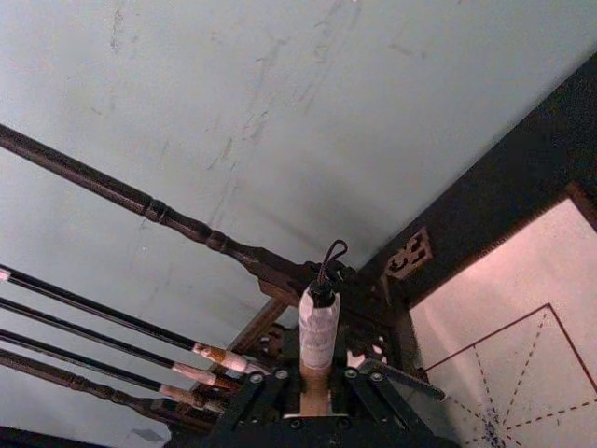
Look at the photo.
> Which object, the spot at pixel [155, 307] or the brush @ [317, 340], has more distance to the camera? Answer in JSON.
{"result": "spot at pixel [155, 307]"}
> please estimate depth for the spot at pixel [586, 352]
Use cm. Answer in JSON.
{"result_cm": 16.9}
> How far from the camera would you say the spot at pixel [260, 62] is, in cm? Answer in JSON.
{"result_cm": 27.0}
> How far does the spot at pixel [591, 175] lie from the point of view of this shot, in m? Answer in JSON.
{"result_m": 0.205}
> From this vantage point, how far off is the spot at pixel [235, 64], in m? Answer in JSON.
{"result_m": 0.272}
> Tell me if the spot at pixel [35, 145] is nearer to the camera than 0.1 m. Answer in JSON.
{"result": false}
